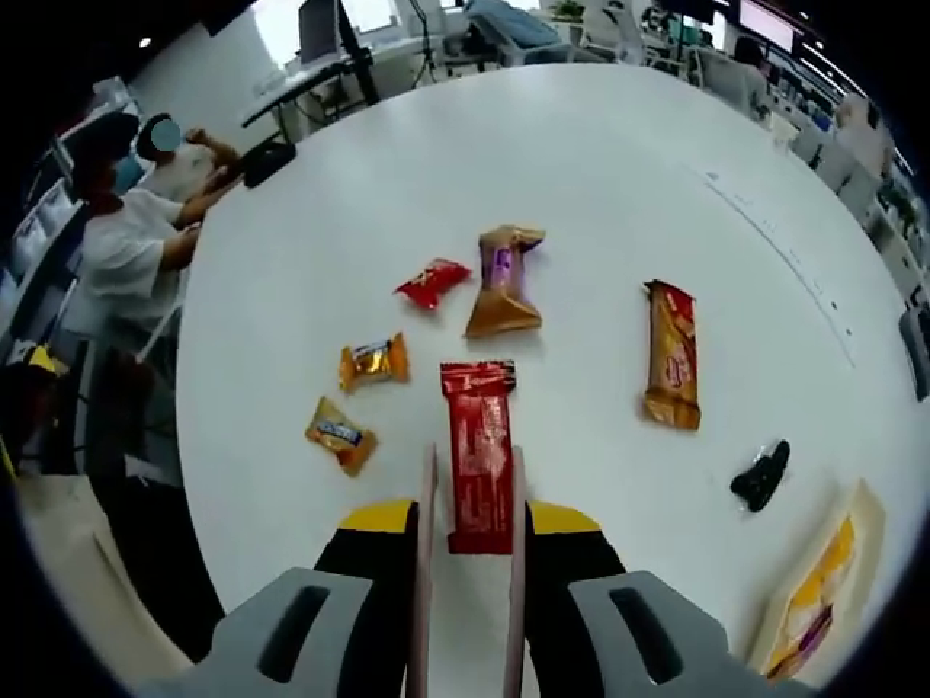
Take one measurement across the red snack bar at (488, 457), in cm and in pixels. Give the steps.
Physical size ≈ 2.7 cm
Endpoints: (452, 457), (512, 457)
Apparent size = 512 - 452 = 60 px
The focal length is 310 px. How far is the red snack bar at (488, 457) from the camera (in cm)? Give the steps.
Depth = focal length × physical size / apparent size = 310 × 2.7 / 60 = 13.9 cm
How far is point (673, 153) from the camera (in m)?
0.23
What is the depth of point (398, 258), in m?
0.21
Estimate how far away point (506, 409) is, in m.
0.14
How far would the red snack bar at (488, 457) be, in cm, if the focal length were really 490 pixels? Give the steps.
Depth = focal length × physical size / apparent size = 490 × 2.7 / 60 = 22.1 cm
